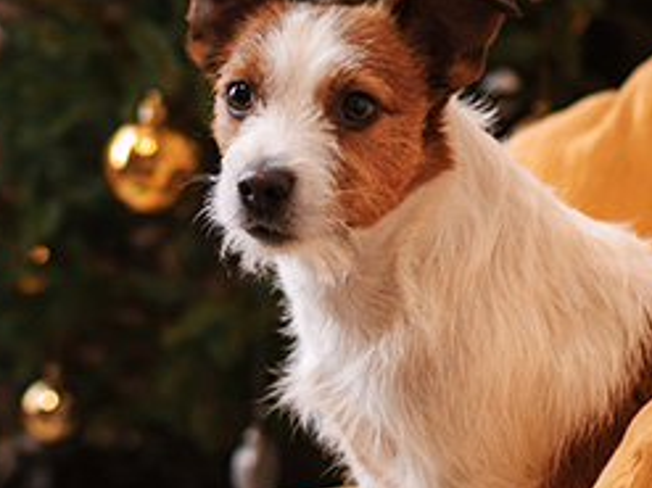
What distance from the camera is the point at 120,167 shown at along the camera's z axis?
1.52m

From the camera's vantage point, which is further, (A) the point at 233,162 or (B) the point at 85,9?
(B) the point at 85,9

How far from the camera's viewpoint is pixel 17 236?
1780 millimetres

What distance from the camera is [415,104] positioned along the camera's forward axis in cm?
94

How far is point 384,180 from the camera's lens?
936 millimetres

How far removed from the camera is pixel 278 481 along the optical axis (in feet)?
5.64

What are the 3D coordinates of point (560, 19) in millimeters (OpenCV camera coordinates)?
(238, -231, 1690)

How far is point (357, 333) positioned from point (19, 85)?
838 mm

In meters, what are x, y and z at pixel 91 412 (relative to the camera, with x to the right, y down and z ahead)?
(-0.28, 0.20, 1.85)

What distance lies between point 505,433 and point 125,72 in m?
0.83

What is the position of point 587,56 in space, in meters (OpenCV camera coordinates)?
(0.30, -0.22, 1.89)

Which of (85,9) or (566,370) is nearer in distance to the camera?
(566,370)

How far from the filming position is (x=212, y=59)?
3.34 ft

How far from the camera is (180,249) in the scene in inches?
68.6

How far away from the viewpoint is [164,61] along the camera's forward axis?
1511 mm

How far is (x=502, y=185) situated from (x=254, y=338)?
719 millimetres

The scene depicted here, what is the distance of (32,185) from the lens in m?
1.76

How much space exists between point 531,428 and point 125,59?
2.75ft

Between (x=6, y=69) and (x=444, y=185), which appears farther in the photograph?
(x=6, y=69)

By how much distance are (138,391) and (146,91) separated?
21.7 inches

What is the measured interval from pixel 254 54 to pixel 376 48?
7cm
